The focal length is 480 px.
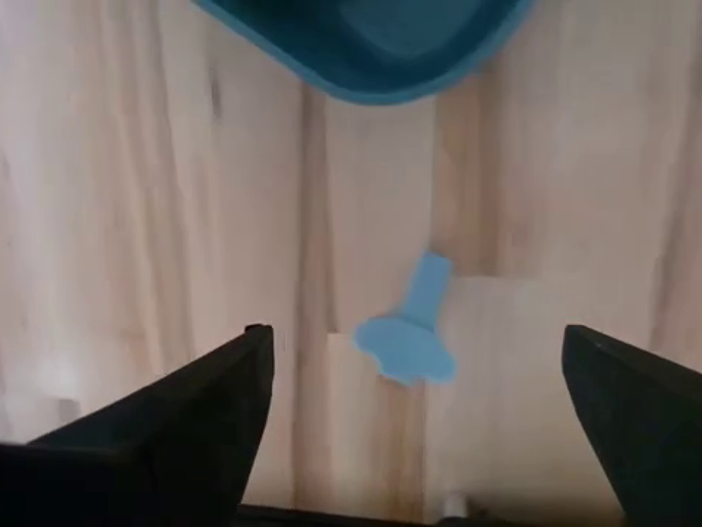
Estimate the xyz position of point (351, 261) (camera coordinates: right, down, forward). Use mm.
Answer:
(1, -1, 208)

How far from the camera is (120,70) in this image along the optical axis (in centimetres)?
20.9

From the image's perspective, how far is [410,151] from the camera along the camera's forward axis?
7.54 inches

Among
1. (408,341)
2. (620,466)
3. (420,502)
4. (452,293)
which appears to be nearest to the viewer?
(620,466)

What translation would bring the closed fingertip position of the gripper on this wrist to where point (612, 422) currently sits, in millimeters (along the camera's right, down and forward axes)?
(32, 10, -23)

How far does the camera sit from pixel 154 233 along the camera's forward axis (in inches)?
8.89

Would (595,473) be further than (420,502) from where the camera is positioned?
No

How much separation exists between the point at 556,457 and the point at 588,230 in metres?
0.106

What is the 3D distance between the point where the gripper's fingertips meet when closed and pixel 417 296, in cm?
7.3

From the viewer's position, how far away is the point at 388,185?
197 millimetres

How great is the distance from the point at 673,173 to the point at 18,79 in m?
0.281

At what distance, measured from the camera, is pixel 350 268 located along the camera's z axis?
0.209 metres

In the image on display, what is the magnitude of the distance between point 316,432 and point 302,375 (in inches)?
1.23

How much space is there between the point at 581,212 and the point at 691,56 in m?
0.066

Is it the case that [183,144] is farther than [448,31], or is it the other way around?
[183,144]

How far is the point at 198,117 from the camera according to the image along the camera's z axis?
0.207 m

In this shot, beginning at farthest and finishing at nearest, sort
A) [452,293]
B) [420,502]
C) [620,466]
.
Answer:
[420,502], [452,293], [620,466]

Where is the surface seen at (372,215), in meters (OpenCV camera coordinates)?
(0.009, -0.020, 0.201)

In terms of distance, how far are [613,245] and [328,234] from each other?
4.64 inches

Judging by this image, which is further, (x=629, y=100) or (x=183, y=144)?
(x=183, y=144)

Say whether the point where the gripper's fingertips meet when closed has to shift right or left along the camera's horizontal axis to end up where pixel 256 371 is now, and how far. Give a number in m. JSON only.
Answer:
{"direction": "left", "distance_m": 0.035}

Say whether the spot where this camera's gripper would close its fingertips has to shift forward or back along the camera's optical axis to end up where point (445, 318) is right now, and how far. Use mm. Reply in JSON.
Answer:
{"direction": "forward", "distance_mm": 98}

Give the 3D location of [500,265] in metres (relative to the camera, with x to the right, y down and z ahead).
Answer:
(0.063, 0.001, 0.195)

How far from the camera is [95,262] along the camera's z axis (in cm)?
23.7

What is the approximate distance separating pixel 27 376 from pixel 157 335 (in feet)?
0.281

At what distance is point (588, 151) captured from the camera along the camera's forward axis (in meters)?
0.178

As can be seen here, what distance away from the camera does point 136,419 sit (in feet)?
0.215
